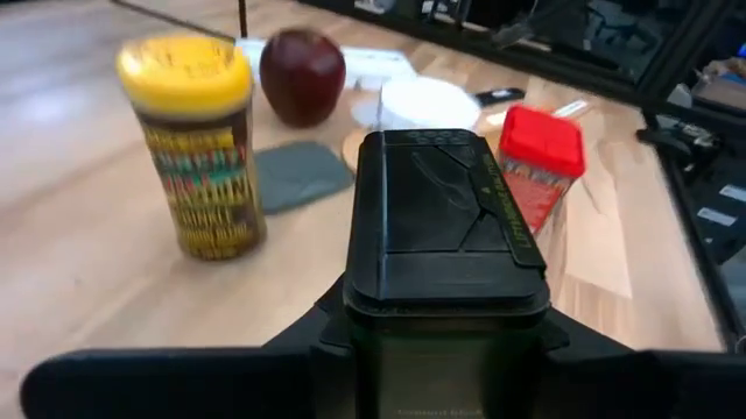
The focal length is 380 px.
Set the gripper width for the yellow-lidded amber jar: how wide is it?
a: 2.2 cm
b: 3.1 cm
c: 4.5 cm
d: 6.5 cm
c
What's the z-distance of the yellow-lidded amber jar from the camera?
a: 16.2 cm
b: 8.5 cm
a
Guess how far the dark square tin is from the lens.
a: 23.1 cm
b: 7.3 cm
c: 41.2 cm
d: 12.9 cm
b
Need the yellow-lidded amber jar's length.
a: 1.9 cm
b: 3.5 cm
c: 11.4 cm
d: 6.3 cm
c
